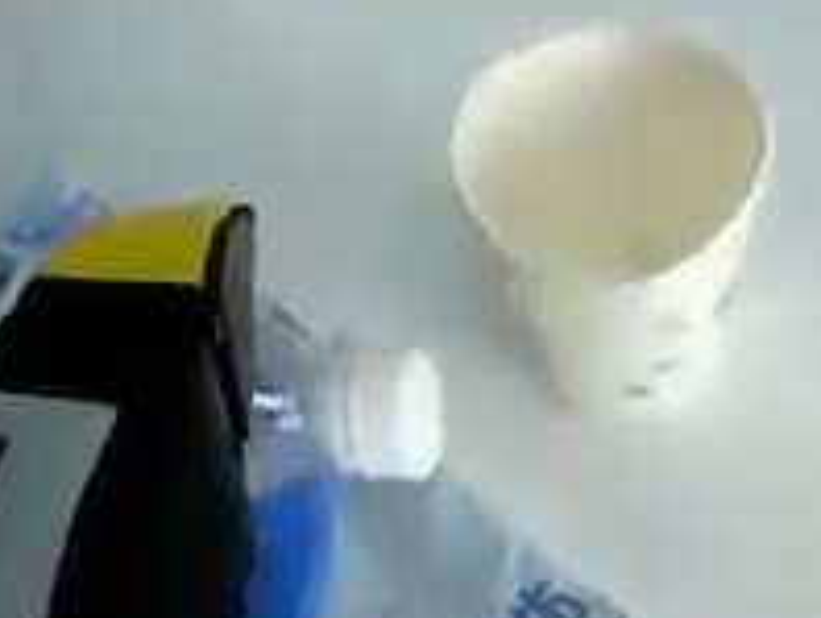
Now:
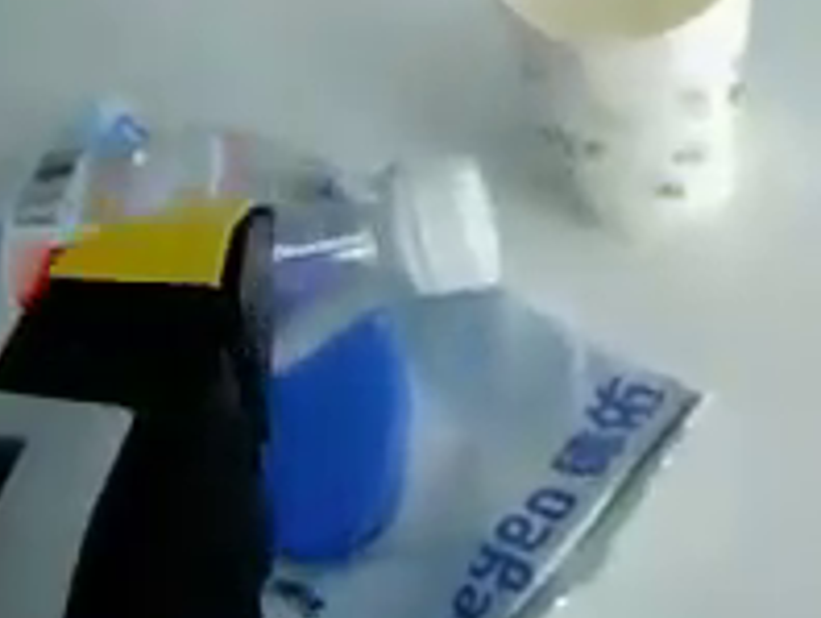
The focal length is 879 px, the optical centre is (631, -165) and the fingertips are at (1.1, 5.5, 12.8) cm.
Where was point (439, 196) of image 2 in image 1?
[383, 380]
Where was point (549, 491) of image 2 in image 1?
out of view
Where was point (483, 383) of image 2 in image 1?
[407, 562]
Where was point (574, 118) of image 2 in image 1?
[540, 319]
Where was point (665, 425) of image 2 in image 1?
out of view
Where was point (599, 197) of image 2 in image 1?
[563, 380]
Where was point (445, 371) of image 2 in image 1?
[372, 541]
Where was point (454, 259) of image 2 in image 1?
[388, 448]
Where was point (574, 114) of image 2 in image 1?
[540, 316]
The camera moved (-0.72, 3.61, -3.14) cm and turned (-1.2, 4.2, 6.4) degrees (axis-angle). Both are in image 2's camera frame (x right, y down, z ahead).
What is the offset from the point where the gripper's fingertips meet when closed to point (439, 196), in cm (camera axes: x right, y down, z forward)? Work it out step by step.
In image 1: (383, 380)
Lens distortion: too large to triangulate
Estimated depth ≈ 17.4 cm
Right of the camera ≈ -4.1 cm
Down from the camera ≈ 7.7 cm
From the fingertips = (right, down, depth) − fingertips = (-4.1, 7.7, 17.4) − (1.1, 5.5, 12.8) = (-5.2, 2.2, 4.6) cm
If I closed now, would that point be between the fingertips? no
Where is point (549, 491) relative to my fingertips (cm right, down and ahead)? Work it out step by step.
In image 1: out of view, so can't triangulate
Estimated depth ≈ 14.1 cm
Right of the camera ≈ -1.7 cm
Down from the camera ≈ 13.3 cm
From the fingertips = (right, down, depth) − fingertips = (-1.7, 13.3, 14.1) − (1.1, 5.5, 12.8) = (-2.8, 7.8, 1.3) cm
If I closed now, would that point be between the fingertips? no
